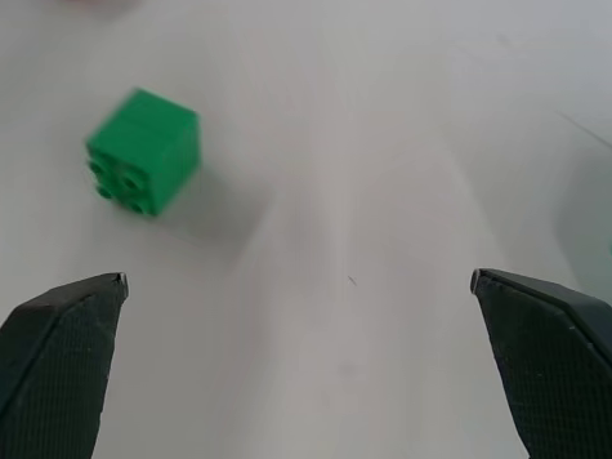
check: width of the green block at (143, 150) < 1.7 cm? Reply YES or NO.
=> NO
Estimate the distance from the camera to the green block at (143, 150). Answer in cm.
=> 19.4
